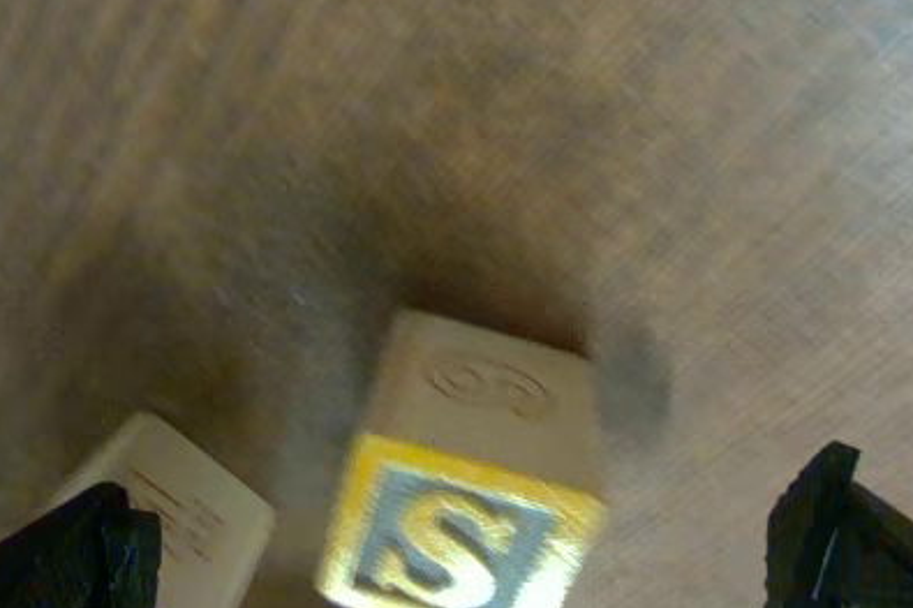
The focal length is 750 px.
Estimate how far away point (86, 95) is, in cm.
11.3
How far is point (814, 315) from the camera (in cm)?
11.2
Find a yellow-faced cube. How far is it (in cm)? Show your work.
Location: (468, 514)
Endpoints: (354, 450), (600, 521)
Span in the image = √((600 - 354)² + (521 - 450)²) = 256 px
Actual span ≈ 3.1 cm
Distance from the camera = focal length · actual span / span in the image = 750 · 3.1 / 256 = 9.1 cm
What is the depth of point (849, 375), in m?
0.115
